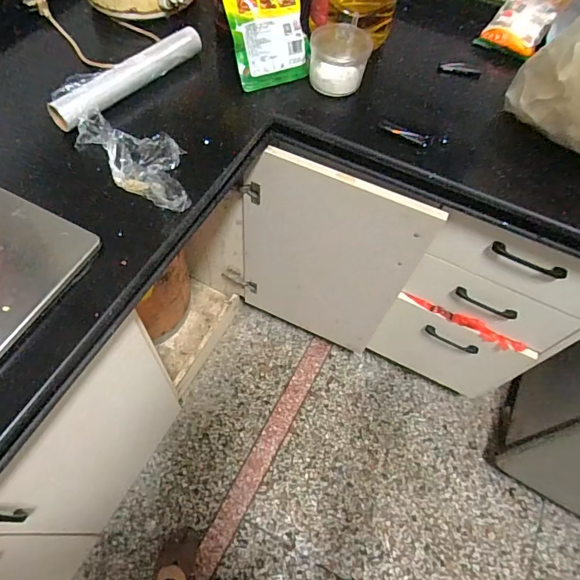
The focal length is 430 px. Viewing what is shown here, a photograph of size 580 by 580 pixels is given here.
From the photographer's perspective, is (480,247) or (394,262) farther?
(394,262)

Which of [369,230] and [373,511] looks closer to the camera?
[369,230]

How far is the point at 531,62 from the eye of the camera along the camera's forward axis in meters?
0.693

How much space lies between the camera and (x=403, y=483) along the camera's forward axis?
1.210m

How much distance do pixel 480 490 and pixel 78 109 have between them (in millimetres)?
1328

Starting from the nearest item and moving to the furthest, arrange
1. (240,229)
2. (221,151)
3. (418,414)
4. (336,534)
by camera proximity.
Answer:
(221,151)
(240,229)
(336,534)
(418,414)

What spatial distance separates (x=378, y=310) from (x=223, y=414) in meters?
0.559

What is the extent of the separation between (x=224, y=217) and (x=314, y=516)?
82.4cm

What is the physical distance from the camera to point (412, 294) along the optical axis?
991 mm

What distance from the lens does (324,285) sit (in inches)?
42.73

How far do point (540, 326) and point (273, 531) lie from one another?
32.15 inches

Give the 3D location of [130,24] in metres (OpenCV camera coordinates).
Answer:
(-0.316, -0.525, 0.833)

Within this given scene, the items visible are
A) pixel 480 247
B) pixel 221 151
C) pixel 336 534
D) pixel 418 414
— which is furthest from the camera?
pixel 418 414

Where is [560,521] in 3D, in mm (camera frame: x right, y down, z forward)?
(732, 629, 1194)

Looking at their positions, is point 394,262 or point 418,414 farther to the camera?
point 418,414

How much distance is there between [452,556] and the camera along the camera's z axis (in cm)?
113.0

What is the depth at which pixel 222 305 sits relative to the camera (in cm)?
135.6

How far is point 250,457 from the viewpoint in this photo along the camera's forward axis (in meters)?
1.206

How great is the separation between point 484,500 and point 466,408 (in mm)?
254

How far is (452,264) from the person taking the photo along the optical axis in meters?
0.870

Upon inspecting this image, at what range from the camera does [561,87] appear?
64.4 cm

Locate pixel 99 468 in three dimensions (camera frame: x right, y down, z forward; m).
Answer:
(-0.369, 0.345, 0.808)

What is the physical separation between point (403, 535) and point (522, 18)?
121.2 centimetres
